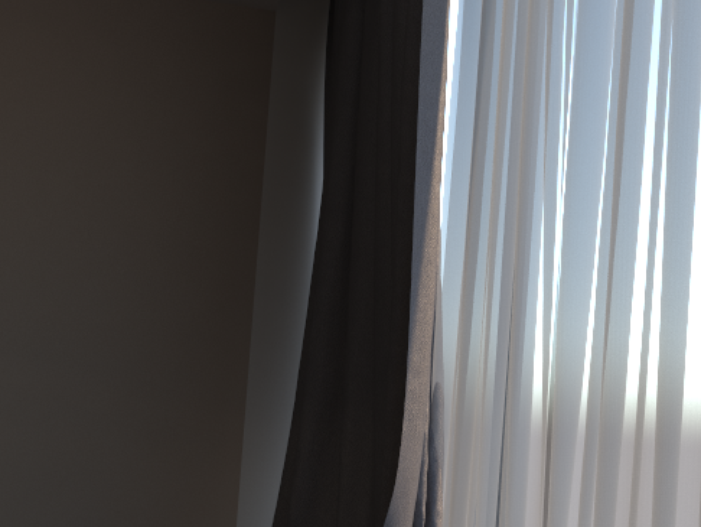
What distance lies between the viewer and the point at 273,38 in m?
5.42

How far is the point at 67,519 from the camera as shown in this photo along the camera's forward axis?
5.07 metres

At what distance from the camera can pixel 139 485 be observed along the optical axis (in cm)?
513

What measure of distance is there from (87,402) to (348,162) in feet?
5.02

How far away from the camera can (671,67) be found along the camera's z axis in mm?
2136

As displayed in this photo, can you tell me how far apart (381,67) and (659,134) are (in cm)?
181

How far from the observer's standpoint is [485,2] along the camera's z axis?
350cm

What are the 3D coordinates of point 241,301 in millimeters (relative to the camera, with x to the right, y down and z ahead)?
(-436, 156, 5277)

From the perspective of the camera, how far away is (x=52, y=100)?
207 inches

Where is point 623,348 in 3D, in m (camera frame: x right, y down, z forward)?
(0.51, 0.16, 2.31)

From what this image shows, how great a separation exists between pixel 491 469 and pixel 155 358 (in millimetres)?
2389

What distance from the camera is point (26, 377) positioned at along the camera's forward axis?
511 cm

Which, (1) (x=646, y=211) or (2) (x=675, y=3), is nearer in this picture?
(2) (x=675, y=3)

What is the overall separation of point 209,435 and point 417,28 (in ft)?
7.31

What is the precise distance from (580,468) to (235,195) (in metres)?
3.03

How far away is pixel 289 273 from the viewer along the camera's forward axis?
5.32m

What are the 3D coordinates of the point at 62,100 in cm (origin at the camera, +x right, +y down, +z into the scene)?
(-112, -64, 526)

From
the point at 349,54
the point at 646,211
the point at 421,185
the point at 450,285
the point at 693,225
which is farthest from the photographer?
the point at 349,54

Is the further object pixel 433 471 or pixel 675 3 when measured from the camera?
pixel 433 471

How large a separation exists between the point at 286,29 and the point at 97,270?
1.26 metres

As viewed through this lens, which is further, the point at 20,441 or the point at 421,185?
the point at 20,441

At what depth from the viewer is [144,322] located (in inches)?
205

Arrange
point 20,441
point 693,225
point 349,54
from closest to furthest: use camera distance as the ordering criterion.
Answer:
point 693,225 < point 349,54 < point 20,441
